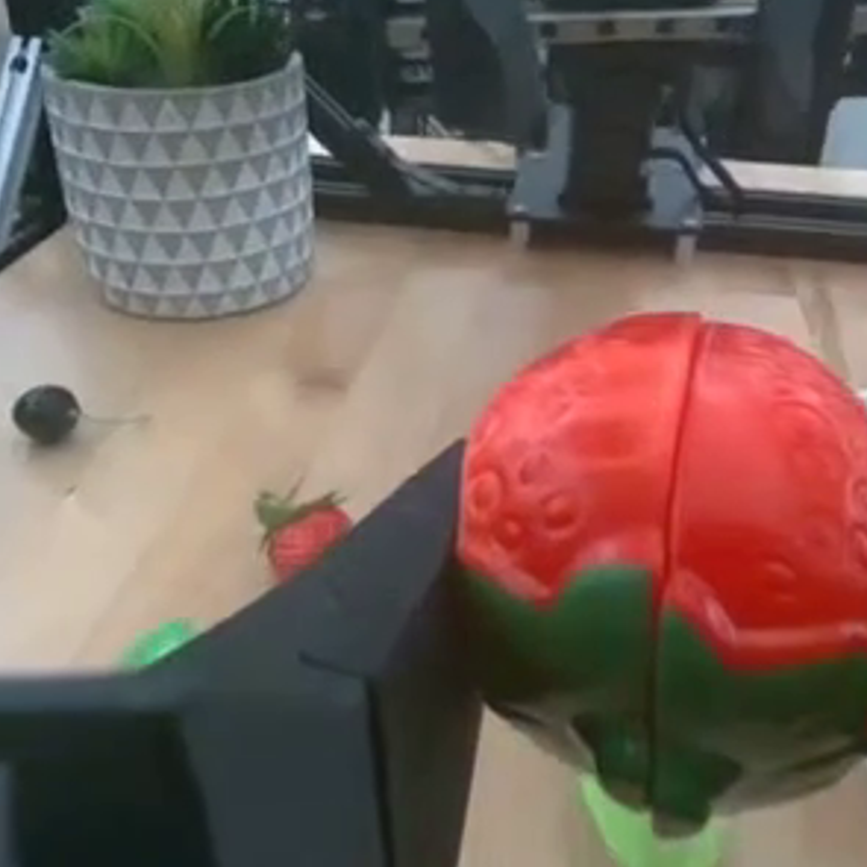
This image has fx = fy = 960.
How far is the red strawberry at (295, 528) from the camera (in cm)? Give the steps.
Physical size ≈ 3.1 cm
Opposite edges: (261, 541), (344, 511)
Size in the image = sqrt((344 - 261)^2 + (541 - 511)^2) = 88 px
Depth = focal length * physical size / size in the image = 960 * 3.1 / 88 = 33.8 cm
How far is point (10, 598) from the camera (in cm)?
33.3
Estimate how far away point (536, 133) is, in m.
0.295
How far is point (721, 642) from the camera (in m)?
0.073
